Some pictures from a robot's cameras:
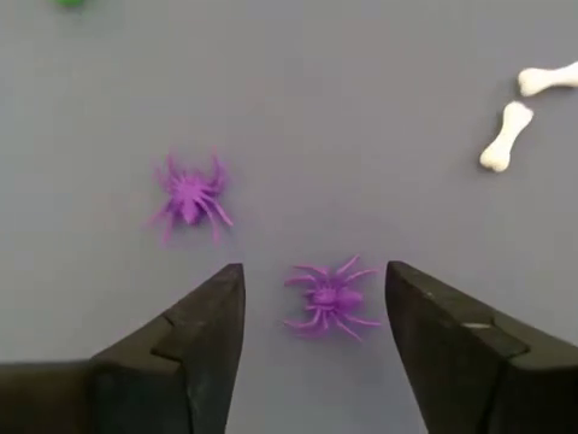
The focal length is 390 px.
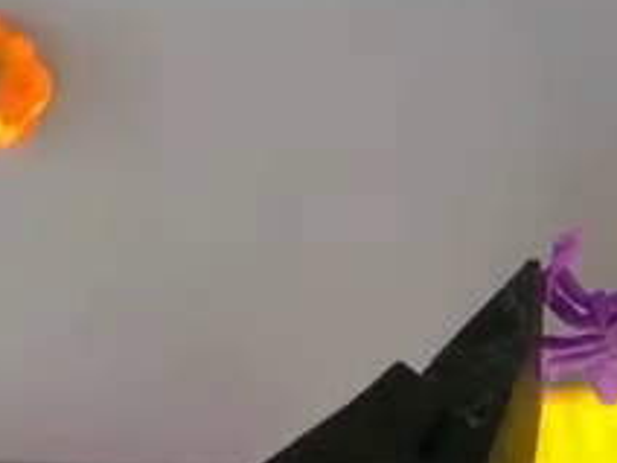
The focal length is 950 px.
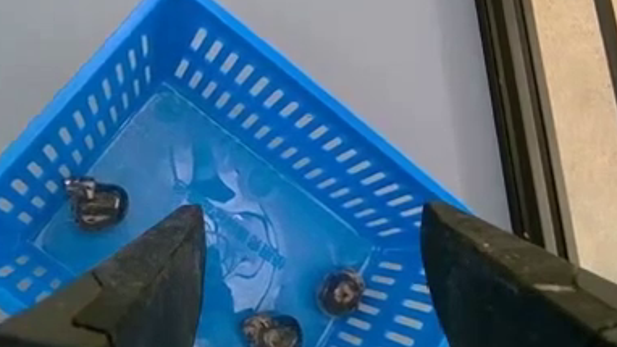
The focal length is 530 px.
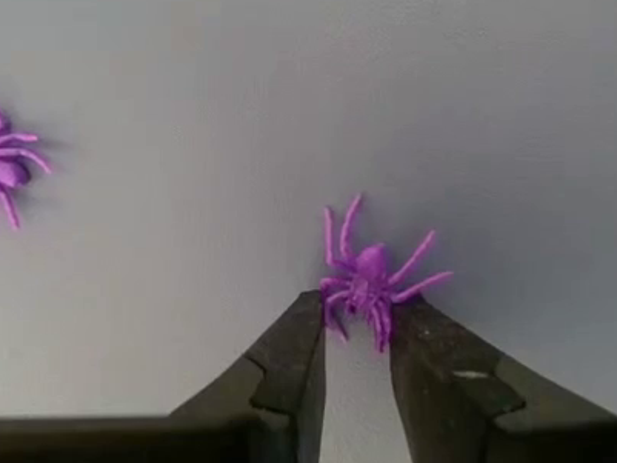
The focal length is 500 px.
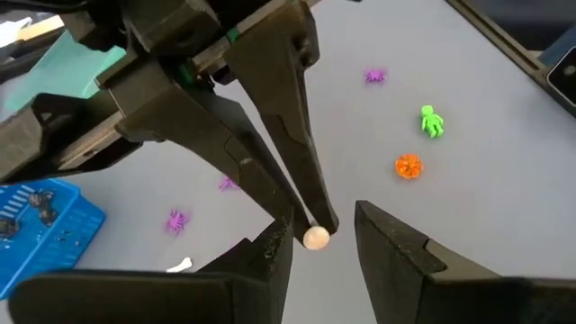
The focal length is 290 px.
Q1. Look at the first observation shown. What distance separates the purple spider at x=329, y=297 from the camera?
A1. Around 12.8 cm.

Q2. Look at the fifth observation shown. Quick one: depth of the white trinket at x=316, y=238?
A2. Roughly 10.7 cm.

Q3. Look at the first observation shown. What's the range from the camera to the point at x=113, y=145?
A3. Around 13.5 cm.

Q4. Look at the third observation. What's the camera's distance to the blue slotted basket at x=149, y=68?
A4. The camera is 19.4 cm from the blue slotted basket at x=149, y=68.

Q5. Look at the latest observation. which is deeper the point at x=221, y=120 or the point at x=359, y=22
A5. That would be the point at x=359, y=22.

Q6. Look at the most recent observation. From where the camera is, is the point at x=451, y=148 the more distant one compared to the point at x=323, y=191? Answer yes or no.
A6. Yes.

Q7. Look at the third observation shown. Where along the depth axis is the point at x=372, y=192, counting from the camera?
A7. It's roughly 21.2 cm from the lens.

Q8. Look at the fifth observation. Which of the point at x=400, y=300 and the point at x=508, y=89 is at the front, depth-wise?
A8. It's the point at x=400, y=300.

